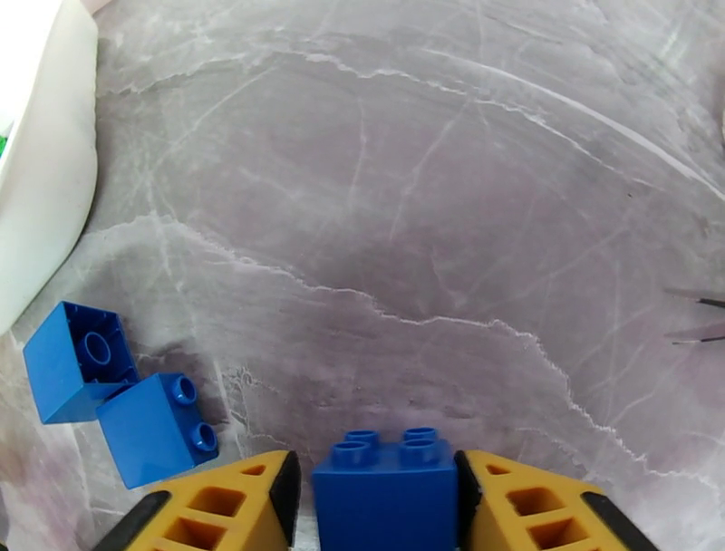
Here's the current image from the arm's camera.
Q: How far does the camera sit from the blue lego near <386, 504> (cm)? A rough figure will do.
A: Somewhere near 7 centimetres.
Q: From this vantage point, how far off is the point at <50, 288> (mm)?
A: Around 135 millimetres.
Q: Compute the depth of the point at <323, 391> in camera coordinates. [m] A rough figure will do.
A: The point at <323, 391> sits about 0.11 metres away.
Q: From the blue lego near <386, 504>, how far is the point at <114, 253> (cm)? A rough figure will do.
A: About 14 centimetres.
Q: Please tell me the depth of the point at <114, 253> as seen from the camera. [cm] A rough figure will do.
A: I'd say 13 centimetres.
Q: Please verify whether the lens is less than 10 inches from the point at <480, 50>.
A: Yes
